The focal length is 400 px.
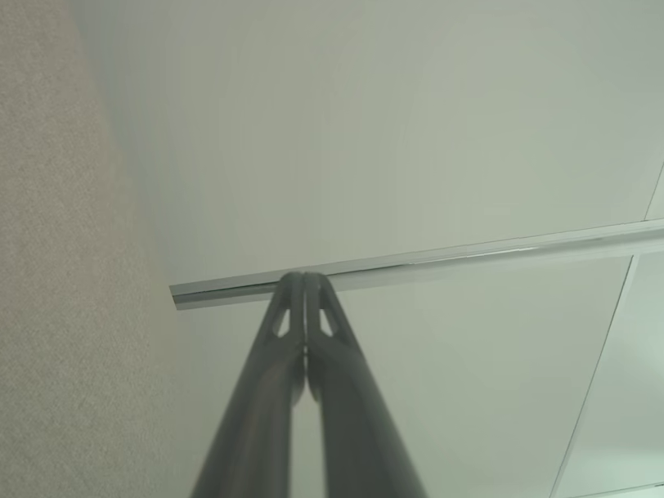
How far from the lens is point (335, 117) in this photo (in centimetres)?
67.8

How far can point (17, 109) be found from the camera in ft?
0.74

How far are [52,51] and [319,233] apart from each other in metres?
0.54

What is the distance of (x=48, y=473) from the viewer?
0.644 feet

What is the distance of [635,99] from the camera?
727 millimetres

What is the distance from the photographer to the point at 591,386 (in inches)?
42.63

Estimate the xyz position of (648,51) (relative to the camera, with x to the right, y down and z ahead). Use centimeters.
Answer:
(53.7, -33.5, 68.9)

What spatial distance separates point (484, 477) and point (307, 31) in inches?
50.89

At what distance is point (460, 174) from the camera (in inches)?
29.79

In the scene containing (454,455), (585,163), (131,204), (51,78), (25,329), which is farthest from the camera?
(454,455)

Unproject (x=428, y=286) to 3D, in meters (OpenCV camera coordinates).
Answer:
(0.208, 0.082, 0.871)

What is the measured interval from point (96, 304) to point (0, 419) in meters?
0.11

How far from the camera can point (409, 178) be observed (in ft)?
2.45

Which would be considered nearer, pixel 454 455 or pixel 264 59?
pixel 264 59

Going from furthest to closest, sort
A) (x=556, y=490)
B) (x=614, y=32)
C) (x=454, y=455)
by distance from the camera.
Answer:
(x=556, y=490) > (x=454, y=455) > (x=614, y=32)

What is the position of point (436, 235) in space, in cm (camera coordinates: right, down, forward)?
(20.9, -2.6, 81.4)

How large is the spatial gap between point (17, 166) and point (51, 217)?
3.6 cm

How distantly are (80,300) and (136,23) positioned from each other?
1.641ft

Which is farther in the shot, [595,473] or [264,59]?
[595,473]

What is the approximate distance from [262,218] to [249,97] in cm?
21.6

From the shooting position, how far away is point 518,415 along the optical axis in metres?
1.09

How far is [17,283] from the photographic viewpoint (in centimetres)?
19.9
